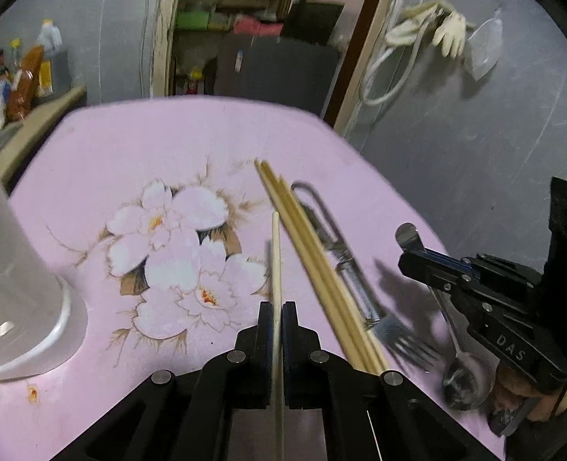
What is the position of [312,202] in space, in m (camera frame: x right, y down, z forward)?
(0.027, -0.026, 0.222)

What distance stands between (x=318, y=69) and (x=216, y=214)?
3.912 feet

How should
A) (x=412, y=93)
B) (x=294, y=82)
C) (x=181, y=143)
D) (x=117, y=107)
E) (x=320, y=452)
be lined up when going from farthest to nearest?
(x=294, y=82), (x=412, y=93), (x=117, y=107), (x=181, y=143), (x=320, y=452)

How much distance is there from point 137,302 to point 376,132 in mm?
1023

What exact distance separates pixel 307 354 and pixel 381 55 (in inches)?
34.71

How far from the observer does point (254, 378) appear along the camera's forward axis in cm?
6.9

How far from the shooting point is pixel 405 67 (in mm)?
644

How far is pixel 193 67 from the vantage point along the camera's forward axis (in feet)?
4.770

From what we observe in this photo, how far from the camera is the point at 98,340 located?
96mm

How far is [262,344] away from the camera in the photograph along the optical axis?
8.5 centimetres

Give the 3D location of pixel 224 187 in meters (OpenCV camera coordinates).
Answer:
(-0.052, -0.039, 0.208)

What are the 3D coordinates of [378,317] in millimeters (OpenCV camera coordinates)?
(68, 61, 153)

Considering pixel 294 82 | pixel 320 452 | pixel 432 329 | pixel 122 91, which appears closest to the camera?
pixel 320 452

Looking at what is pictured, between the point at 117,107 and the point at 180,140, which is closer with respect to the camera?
the point at 180,140

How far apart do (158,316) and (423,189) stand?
0.875 m

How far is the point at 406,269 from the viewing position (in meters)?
0.145

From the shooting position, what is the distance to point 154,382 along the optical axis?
0.057 meters

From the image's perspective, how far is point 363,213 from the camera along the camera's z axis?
0.231 m

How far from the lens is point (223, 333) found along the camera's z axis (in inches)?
4.80

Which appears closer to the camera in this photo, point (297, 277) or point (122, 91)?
point (297, 277)

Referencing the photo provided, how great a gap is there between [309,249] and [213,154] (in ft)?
0.477

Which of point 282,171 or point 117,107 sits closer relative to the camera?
point 282,171

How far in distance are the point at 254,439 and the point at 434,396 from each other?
0.128m
